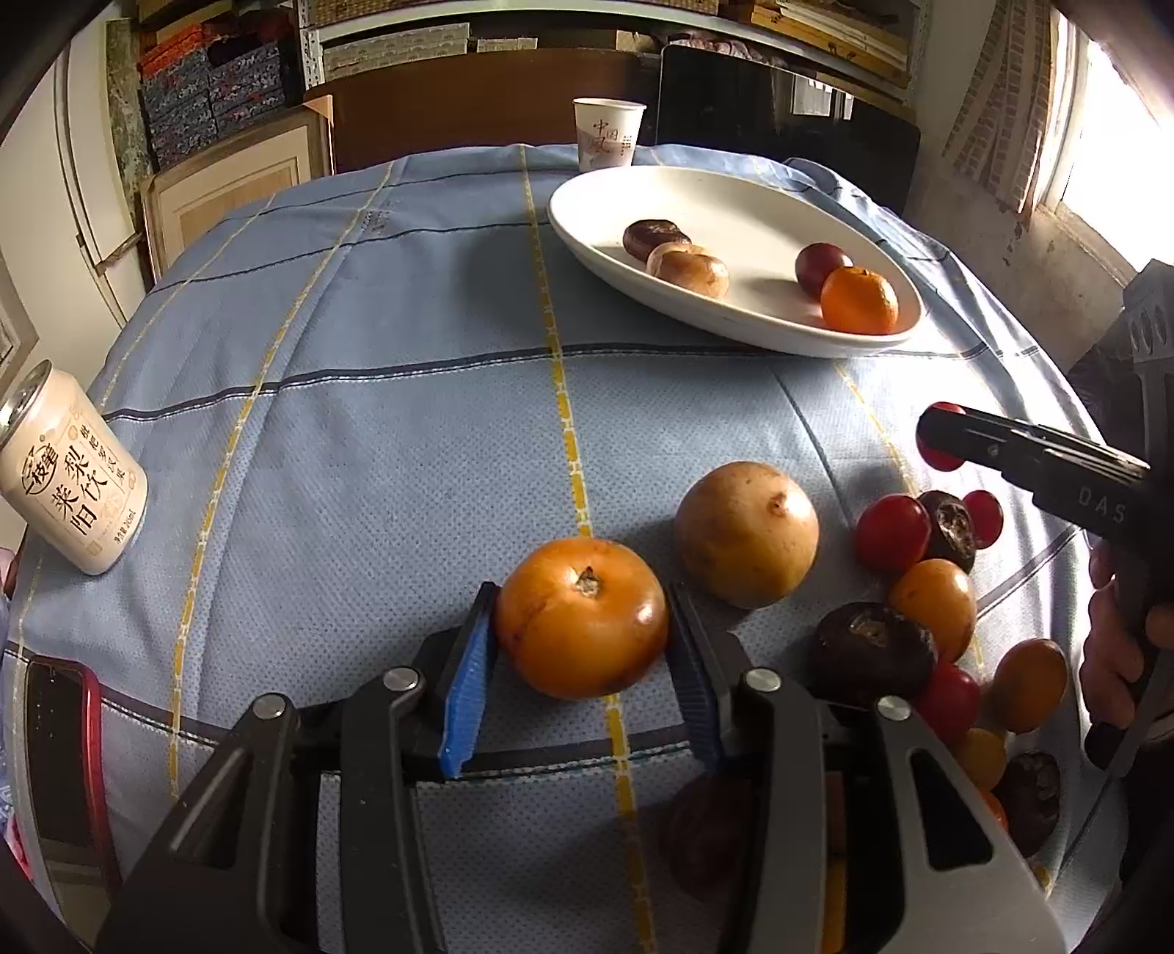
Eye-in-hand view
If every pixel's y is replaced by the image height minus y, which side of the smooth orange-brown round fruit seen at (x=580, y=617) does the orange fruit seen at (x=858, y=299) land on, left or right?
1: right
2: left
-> 1
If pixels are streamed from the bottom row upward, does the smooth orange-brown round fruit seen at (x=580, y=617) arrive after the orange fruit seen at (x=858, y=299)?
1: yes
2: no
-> 2
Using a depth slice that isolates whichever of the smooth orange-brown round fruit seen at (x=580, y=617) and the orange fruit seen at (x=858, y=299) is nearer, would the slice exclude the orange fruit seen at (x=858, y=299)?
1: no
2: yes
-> 2
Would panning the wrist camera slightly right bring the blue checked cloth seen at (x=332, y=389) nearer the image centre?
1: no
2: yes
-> 1
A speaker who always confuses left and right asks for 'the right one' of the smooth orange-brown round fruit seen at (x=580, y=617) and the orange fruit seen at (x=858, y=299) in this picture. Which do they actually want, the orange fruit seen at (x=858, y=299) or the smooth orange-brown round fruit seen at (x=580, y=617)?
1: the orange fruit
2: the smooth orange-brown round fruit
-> 2
